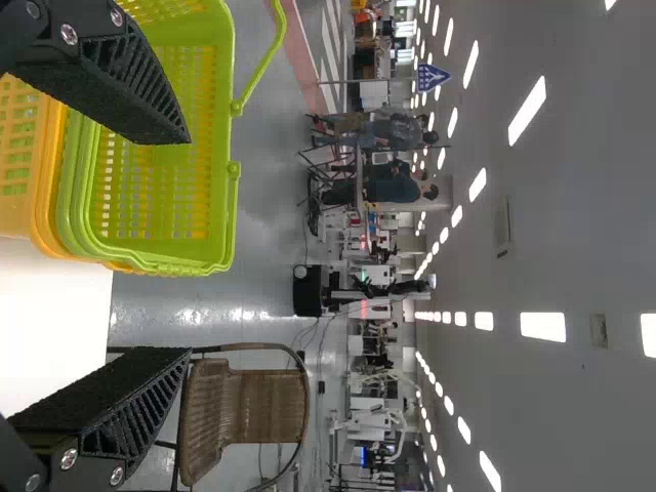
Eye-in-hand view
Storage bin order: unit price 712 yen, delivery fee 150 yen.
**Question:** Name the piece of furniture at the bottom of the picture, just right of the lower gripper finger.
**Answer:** It is a chair with a brown woven seat and back.

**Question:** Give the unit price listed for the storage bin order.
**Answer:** 712 yen

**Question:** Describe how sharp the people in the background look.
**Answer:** Somewhat blurry

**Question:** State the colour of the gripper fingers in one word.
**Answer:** Black

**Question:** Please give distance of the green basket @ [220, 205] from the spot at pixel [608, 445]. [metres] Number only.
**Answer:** 3.70

